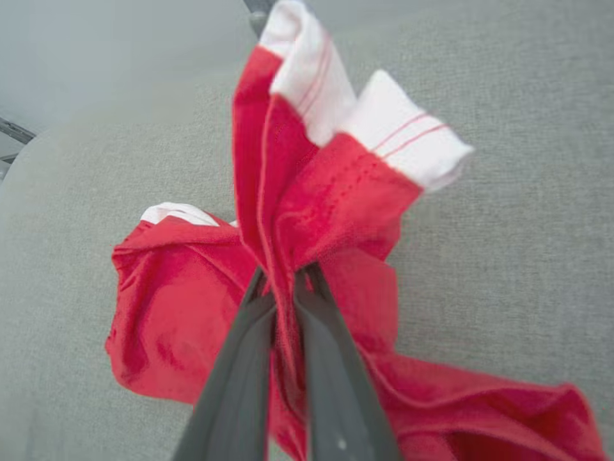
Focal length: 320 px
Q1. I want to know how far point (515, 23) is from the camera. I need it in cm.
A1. 22.8 centimeters

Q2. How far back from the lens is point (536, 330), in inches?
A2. 6.4 inches

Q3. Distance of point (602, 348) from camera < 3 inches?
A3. no

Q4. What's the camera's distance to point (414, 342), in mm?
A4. 177 millimeters

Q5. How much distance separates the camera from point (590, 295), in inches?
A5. 6.3 inches

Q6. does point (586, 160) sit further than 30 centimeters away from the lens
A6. no

